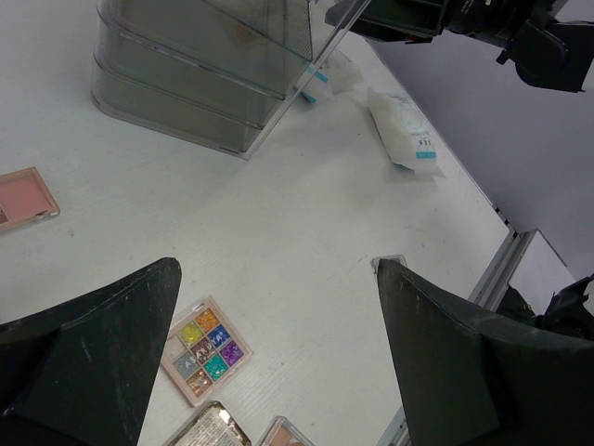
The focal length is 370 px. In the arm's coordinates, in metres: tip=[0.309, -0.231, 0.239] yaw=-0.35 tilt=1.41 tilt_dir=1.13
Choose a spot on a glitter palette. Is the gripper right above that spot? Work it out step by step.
Glitter palette: at (205, 347)
Where the gripper would land: (165, 351)
Gap right in the image: about 0.035 m
Gap up in the image: about 0.005 m
Image right, in the arm's axes = (cos(yaw), sin(yaw)) = (cos(-0.35), sin(-0.35)) = (0.939, -0.343)
Image up, in the arm's axes = (-sin(yaw), cos(yaw)) = (0.343, 0.939)
Move = gap right * image right + gap up * image up = 0.035 * (0.939, -0.343) + 0.005 * (0.343, 0.939) = (0.035, -0.007) m
New position = tip + move = (0.309, -0.231) + (0.035, -0.007) = (0.344, -0.238) m
Distance to move = sqrt(0.035^2 + (-0.007)^2) = 0.036 m
Lined up (within 0.02 m)? 0.036 >= 0.02, so no
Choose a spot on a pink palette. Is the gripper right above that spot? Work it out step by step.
Pink palette: at (22, 199)
Where the gripper would land: (165, 351)
Gap right in the image: about -0.139 m
Gap up in the image: about 0.110 m
Image right, in the arm's axes = (cos(yaw), sin(yaw)) = (cos(-0.35), sin(-0.35)) = (0.939, -0.343)
Image up, in the arm's axes = (-sin(yaw), cos(yaw)) = (0.343, 0.939)
Move = gap right * image right + gap up * image up = -0.139 * (0.939, -0.343) + 0.110 * (0.343, 0.939) = (-0.093, 0.151) m
New position = tip + move = (0.309, -0.231) + (-0.093, 0.151) = (0.216, -0.080) m
Distance to move = sqrt((-0.093)^2 + 0.151^2) = 0.177 m
Lined up (within 0.02 m)? 0.177 >= 0.02, so no
